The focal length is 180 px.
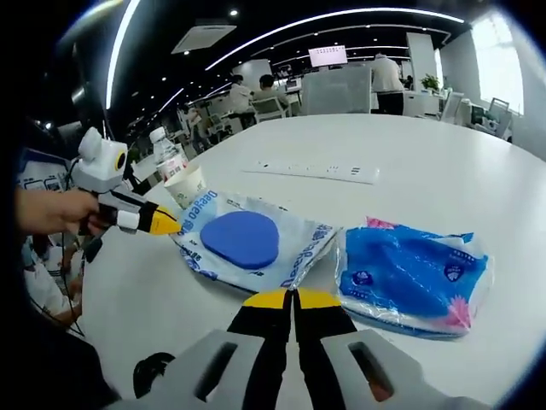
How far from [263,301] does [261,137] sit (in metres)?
0.660

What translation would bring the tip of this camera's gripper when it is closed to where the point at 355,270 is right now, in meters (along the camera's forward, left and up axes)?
(0.009, -0.044, 0.005)

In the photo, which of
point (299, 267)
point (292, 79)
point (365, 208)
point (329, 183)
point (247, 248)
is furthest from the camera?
point (292, 79)

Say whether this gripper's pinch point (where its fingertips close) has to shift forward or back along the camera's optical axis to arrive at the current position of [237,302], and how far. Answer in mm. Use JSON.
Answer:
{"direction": "forward", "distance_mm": 36}

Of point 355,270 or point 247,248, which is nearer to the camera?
point 355,270

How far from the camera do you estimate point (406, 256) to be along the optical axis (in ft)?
0.383

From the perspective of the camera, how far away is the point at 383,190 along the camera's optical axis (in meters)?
0.251

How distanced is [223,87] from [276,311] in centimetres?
607.7

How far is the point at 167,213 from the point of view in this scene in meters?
0.224

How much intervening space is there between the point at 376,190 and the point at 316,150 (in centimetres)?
21.6

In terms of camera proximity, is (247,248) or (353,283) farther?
(247,248)

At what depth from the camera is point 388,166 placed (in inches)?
11.95

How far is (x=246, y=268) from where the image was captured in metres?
0.182

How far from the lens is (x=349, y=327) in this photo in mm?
66

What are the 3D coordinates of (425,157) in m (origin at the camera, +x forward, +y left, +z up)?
(0.307, -0.305, 0.114)

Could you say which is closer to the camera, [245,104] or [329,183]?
[329,183]

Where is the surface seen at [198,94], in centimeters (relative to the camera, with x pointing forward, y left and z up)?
(434.3, 283.8, 360.4)

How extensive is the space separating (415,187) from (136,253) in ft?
1.757

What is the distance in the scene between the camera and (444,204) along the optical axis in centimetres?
19.5

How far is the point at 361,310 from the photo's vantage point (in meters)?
0.122

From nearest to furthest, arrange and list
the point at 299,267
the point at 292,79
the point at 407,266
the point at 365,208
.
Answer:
the point at 407,266 → the point at 299,267 → the point at 365,208 → the point at 292,79

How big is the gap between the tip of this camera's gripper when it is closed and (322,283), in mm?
44

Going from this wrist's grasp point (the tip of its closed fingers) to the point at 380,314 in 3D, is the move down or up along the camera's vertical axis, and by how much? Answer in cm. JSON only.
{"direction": "down", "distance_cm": 2.9}

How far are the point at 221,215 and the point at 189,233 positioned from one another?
0.056m

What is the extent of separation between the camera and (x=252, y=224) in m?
0.229

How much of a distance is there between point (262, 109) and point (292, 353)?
9.667 ft

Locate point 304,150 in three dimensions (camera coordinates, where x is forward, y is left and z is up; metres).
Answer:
(0.444, -0.040, 0.148)
